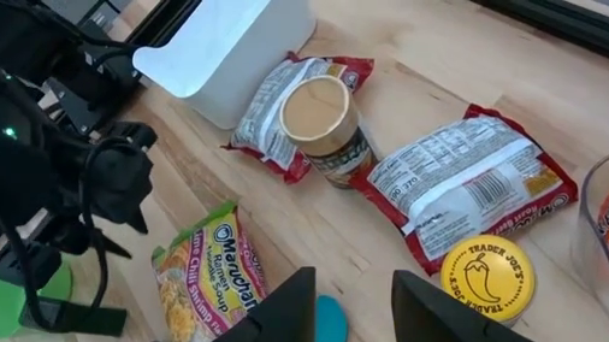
The snack bag at (211, 278) would end up on which side, left or right, if the picture were turned through 180°?

right

Would moving the gripper left in the camera's view bring it closer to the packet at (469, 182)?

no

